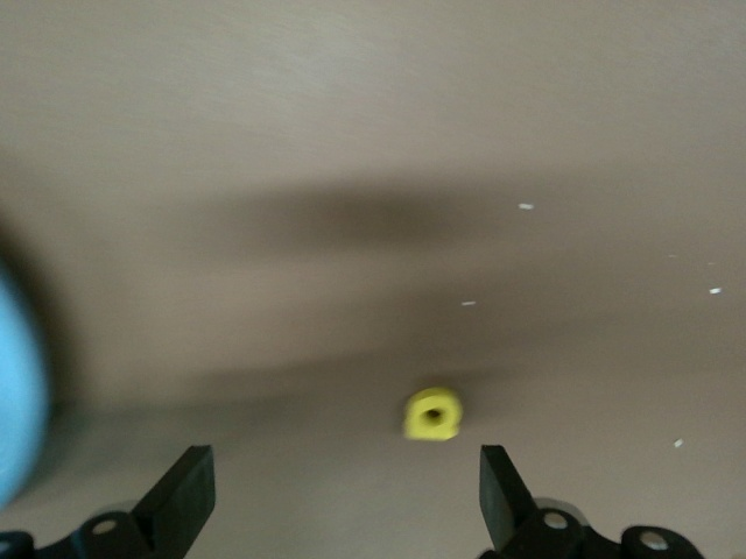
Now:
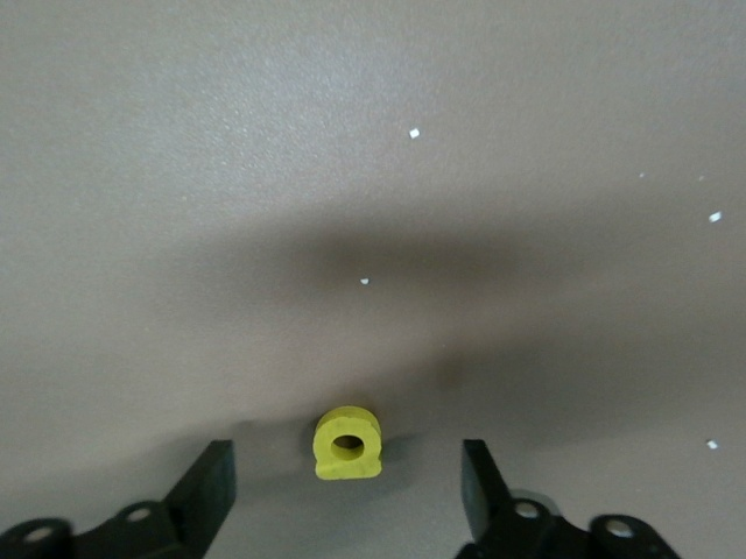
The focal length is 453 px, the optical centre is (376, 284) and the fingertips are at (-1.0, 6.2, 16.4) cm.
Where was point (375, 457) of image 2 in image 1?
[452, 425]
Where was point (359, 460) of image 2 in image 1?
[439, 427]
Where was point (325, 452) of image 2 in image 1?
[414, 419]
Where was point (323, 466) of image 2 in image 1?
[411, 429]
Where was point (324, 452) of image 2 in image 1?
[413, 420]
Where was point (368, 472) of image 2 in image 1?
[445, 435]
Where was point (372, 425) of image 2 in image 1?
[452, 404]
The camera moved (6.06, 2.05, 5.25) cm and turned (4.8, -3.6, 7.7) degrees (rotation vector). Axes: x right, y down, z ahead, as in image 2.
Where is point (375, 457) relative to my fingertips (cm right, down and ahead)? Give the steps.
Same point in image 1: (452, 425)
Lens distortion: small
Without the rotation = (452, 425) rotated by (-4.8, 3.6, -7.7) degrees = (506, 456)
Disparity in x = 506 − 375 = 131 px
Pixels from centre = 506 − 376 = 130 px
Depth = (focal length × move right − pixels from centre × move ahead) / disparity = (453 × 6.06 − 130 × 5.25) / 131 = (2745.18 − 682.5) / 131 = 2062.68 / 131 = 15.7 cm
Right of the camera = (x − centre x) × depth / focal length = (375 − 376) × 15.7 / 453 = 0.0 cm
Down from the camera = (y − centre y) × depth / focal length = (457 − 284) × 15.7 / 453 = 6.0 cm
From the fingertips = (right, down, depth) − fingertips = (0.0, 6.0, 15.7) − (-1.0, 6.2, 16.4) = (1.0, -0.2, -0.7) cm
Would the fingertips close on that exact spot? yes
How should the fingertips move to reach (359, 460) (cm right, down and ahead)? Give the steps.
Same point in image 1: (439, 427)
Lens distortion: small
Without the rotation = (439, 427) rotated by (-4.8, 3.6, -7.7) degrees = (493, 460)
Disparity in x = 493 − 359 = 134 px
Pixels from centre = 493 − 376 = 117 px
Depth = (focal length × move right − pixels from centre × move ahead) / disparity = (453 × 6.06 − 117 × 5.25) / 134 = (2745.18 − 614.25) / 134 = 2130.93 / 134 = 15.9 cm
Right of the camera = (x − centre x) × depth / focal length = (359 − 376) × 15.9 / 453 = -0.6 cm
Down from the camera = (y − centre y) × depth / focal length = (460 − 284) × 15.9 / 453 = 6.2 cm
From the fingertips = (right, down, depth) − fingertips = (-0.6, 6.2, 15.9) − (-1.0, 6.2, 16.4) = (0.4, 0.0, -0.5) cm
Would the fingertips close on that exact spot? yes
